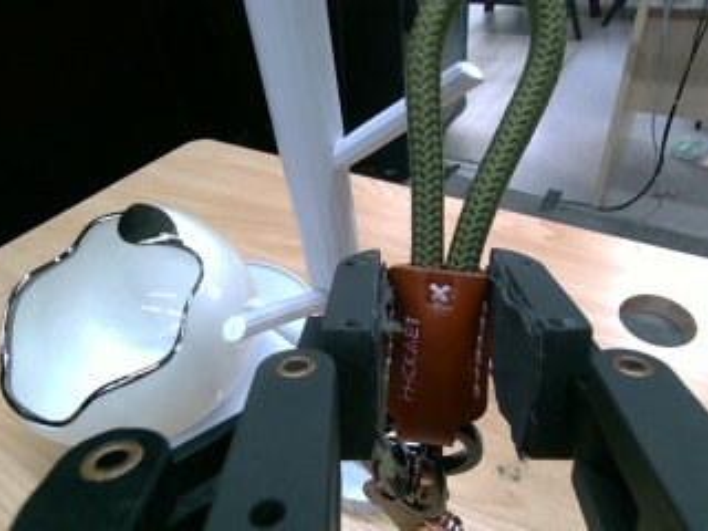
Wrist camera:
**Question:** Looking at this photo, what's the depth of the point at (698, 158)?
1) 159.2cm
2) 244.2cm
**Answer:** 1)

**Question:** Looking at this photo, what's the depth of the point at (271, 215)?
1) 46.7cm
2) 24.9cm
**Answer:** 1)

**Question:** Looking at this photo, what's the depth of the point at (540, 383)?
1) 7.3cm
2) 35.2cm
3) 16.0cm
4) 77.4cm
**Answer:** 1)

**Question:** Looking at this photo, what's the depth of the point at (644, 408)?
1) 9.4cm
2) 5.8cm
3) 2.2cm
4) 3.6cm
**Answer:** 2)

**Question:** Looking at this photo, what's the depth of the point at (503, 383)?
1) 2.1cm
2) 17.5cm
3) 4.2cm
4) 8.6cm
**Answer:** 4)

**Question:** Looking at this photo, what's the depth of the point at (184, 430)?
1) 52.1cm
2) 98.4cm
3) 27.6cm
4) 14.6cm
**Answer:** 3)

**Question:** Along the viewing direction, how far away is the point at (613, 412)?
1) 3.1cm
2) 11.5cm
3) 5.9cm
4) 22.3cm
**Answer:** 3)

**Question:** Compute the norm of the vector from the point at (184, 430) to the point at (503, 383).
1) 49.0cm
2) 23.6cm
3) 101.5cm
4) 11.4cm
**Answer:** 2)

